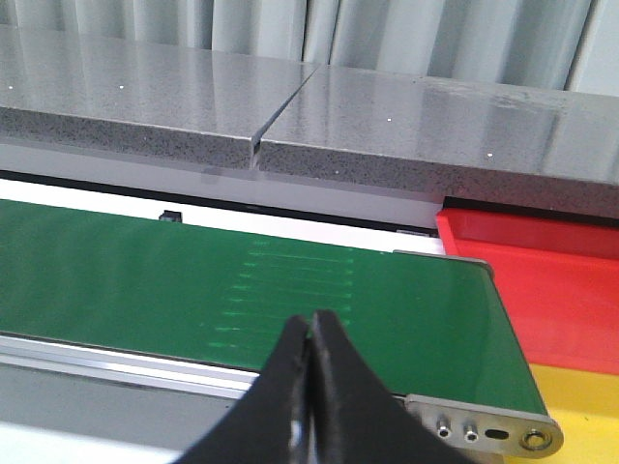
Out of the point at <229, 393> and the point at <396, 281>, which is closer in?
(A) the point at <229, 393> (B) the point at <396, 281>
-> A
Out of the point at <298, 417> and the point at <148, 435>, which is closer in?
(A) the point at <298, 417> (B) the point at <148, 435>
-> A
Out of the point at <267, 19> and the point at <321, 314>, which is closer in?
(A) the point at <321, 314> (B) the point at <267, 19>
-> A
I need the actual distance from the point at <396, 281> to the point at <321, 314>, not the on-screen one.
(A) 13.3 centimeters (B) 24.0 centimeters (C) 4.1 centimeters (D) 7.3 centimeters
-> B
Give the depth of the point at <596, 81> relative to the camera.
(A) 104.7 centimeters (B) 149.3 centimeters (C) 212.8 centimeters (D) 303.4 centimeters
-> A
